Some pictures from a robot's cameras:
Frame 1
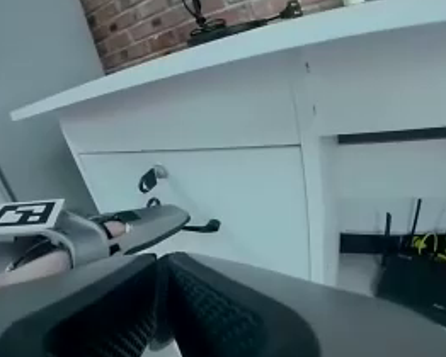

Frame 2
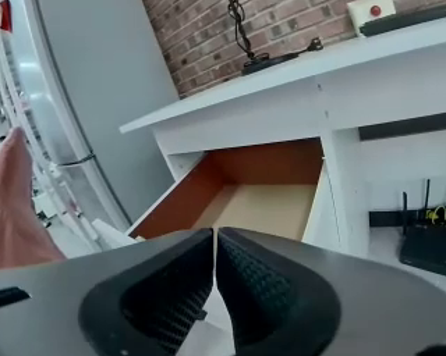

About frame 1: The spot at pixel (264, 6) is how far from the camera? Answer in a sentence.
The spot at pixel (264, 6) is at a depth of 57.2 cm.

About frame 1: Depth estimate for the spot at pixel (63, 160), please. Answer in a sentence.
The camera is separated from the spot at pixel (63, 160) by 66.0 cm.

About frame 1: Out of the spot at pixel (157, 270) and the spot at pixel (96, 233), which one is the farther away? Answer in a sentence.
Between the spot at pixel (96, 233) and the spot at pixel (157, 270), the one that lies farther from the camera is the spot at pixel (96, 233).

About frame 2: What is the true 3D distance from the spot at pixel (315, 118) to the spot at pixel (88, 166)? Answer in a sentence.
The straight-line distance between the spot at pixel (315, 118) and the spot at pixel (88, 166) is 65.5 cm.

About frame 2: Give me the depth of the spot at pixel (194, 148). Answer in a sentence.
From the look of it, the spot at pixel (194, 148) is 35.2 cm from the camera.

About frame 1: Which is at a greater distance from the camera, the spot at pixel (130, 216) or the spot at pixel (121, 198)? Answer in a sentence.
Of the spot at pixel (130, 216) and the spot at pixel (121, 198), the one farther from the camera is the spot at pixel (121, 198).

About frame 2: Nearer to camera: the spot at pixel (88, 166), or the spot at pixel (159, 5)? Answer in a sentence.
Looking at the spot at pixel (88, 166) and the spot at pixel (159, 5), the camera sits closer to the spot at pixel (88, 166).

